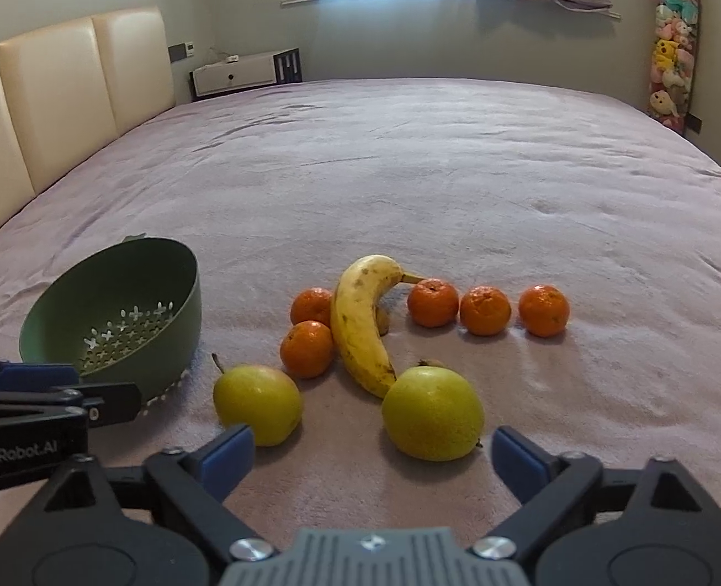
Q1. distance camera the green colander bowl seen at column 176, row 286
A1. 40.5 cm

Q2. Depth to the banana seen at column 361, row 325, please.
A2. 32.5 cm

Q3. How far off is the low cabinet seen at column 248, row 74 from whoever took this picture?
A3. 182.0 cm

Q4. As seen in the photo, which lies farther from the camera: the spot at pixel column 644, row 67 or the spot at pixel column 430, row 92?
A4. the spot at pixel column 644, row 67

